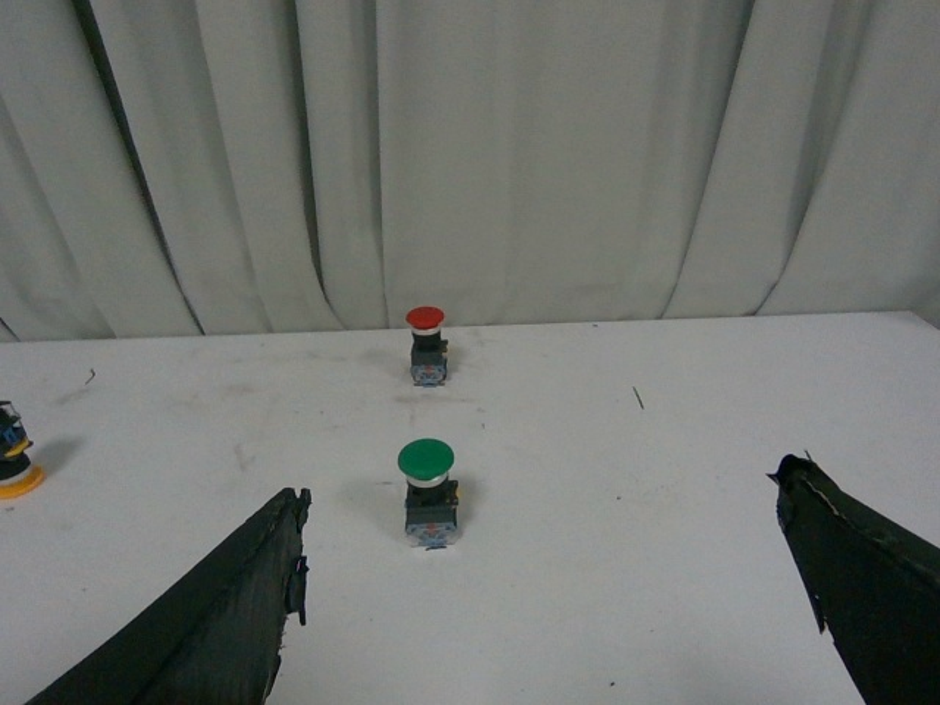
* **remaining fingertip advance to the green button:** 235 mm
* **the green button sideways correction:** 39 mm left
